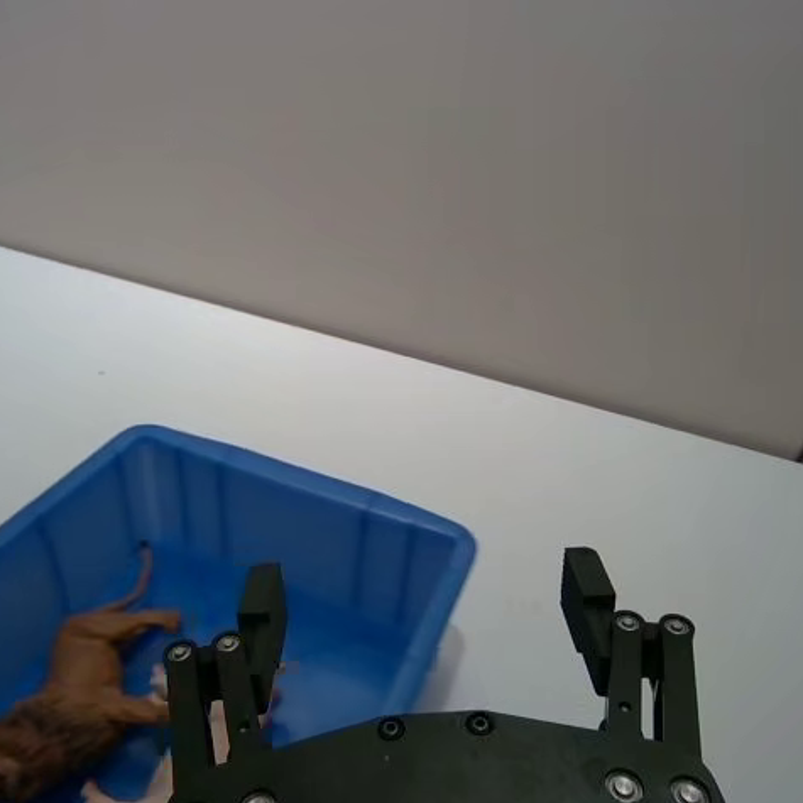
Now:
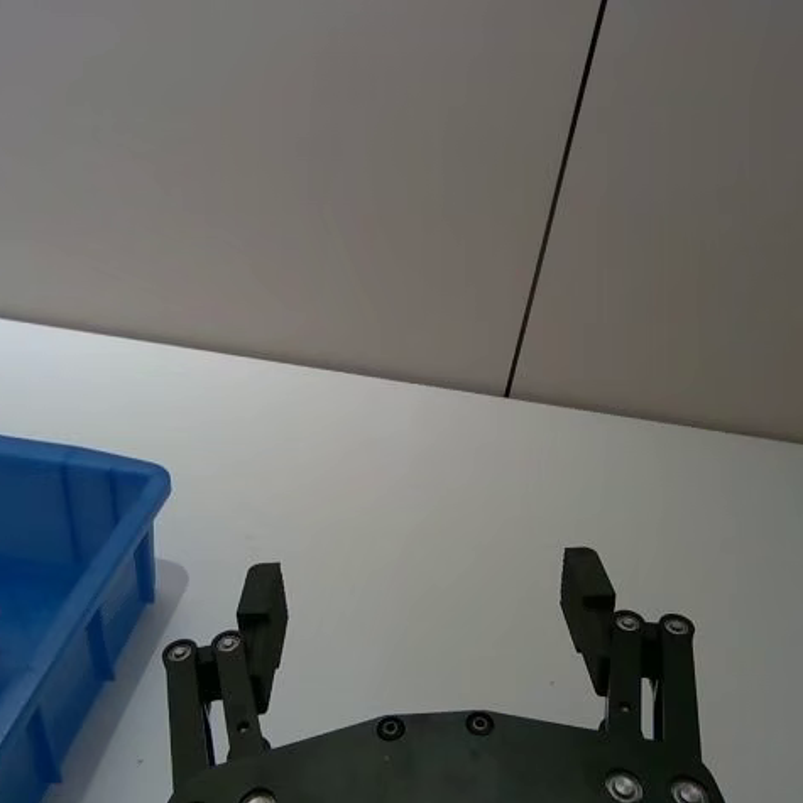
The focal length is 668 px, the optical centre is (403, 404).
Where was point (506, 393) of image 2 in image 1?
[801, 458]
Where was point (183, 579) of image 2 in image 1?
[459, 644]
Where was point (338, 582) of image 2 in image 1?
hidden
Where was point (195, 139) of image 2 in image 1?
[489, 154]
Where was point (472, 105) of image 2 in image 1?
out of view
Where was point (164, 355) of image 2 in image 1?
[422, 375]
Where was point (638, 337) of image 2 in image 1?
out of view
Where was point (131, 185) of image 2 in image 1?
[413, 198]
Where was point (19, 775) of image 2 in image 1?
out of view
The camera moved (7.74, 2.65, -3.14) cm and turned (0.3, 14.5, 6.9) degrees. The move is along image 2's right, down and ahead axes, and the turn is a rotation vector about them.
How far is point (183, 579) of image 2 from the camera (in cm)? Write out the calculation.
Match in image 1: (459, 644)
Lens distortion: small
Without the rotation = (459, 644) rotated by (-0.3, -14.5, -6.9) degrees = (318, 651)
Disparity in x = 318 - 183 = 135 px
Pixels from centre = 318 - 403 = -85 px
Depth = (focal length * move right - pixels from centre * move ahead) / disparity = (668 * 7.74 - (-85) * (-3.14)) / 135 = (5170.32 - 266.9) / 135 = 4903.42 / 135 = 36.3 cm
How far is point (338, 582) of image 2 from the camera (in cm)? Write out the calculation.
Match in image 1: hidden, so can't triangulate
Depth ≈ 37.3 cm
